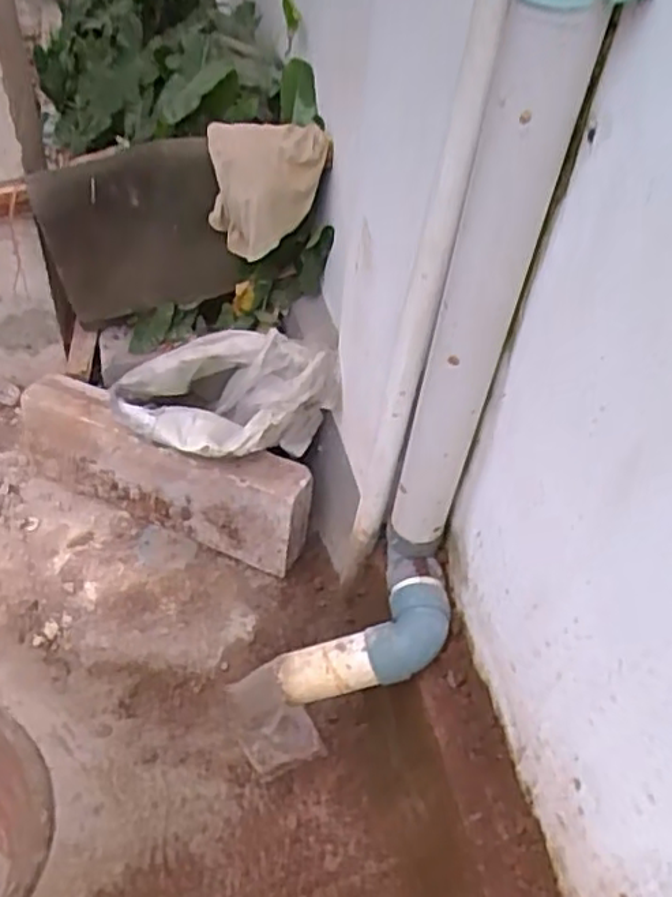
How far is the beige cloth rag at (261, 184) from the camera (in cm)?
149.8
